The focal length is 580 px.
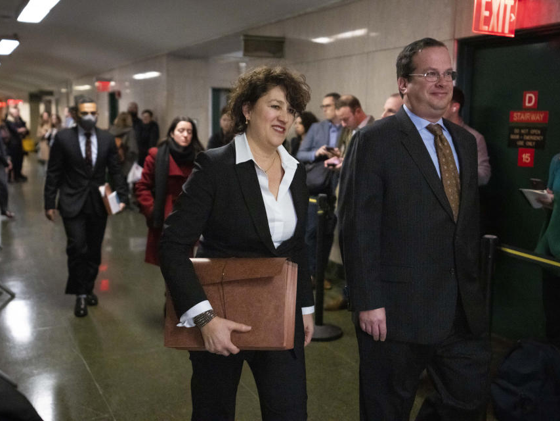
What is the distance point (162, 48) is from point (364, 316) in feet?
35.8

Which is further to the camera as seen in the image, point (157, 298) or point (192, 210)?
point (157, 298)

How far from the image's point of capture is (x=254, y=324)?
1926mm

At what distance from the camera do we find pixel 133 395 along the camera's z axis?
359 cm

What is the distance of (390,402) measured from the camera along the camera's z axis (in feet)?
7.93

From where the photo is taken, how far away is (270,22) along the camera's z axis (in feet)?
27.2

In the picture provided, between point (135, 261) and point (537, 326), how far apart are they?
4541 millimetres

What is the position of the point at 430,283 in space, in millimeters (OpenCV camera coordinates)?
(594, 286, 2299)

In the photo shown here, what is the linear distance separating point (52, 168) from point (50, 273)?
1820 mm

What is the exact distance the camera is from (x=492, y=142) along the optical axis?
16.2 feet

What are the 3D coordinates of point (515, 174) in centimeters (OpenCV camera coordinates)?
(193, -29, 477)

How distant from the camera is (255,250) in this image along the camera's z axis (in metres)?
2.09

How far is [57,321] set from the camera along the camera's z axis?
4912 mm

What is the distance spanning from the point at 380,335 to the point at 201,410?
0.76 metres

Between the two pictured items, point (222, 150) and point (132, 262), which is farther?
point (132, 262)

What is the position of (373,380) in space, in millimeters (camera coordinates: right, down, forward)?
(390, 710, 2433)

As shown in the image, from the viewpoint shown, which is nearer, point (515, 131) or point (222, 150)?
point (222, 150)

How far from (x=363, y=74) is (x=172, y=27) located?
4.71 meters

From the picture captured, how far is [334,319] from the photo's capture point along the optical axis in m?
5.09

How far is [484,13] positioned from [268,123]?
2825 millimetres

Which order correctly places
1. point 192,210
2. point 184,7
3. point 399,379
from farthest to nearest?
1. point 184,7
2. point 399,379
3. point 192,210

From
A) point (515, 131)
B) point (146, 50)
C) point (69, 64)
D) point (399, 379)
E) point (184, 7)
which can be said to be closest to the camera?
point (399, 379)

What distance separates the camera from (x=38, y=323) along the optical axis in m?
4.84
